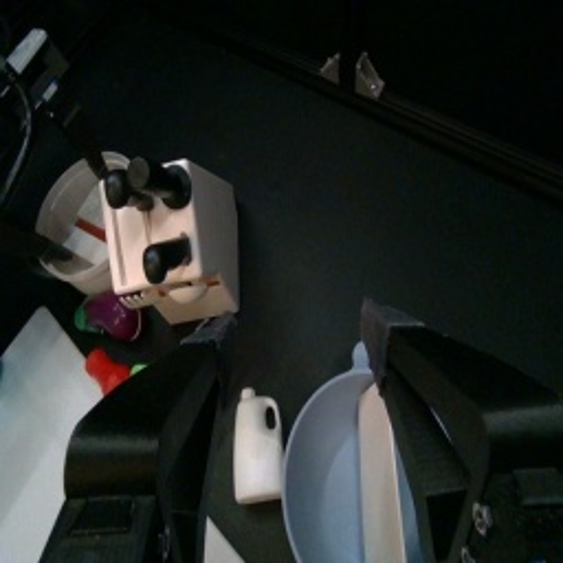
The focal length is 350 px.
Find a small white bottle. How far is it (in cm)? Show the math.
Position in the image: (258, 451)
Edges: (234, 445), (280, 445)
Apparent size = 280 - 234 = 46 px
True size ≈ 4.0 cm
Depth = focal length * true size / apparent size = 350 * 4.0 / 46 = 30.4 cm
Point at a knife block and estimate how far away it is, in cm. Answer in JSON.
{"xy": [212, 218], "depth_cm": 30.1}
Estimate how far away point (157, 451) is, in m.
0.07
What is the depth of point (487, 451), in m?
0.07
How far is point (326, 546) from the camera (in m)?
0.27
